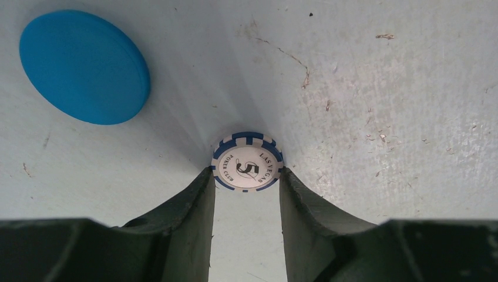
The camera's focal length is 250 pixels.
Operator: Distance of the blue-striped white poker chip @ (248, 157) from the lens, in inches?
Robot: 5.3
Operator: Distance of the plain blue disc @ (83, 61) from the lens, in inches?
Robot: 4.1
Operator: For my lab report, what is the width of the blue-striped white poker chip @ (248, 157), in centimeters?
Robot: 3.9
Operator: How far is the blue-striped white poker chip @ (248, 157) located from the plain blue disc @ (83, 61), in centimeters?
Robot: 8.6
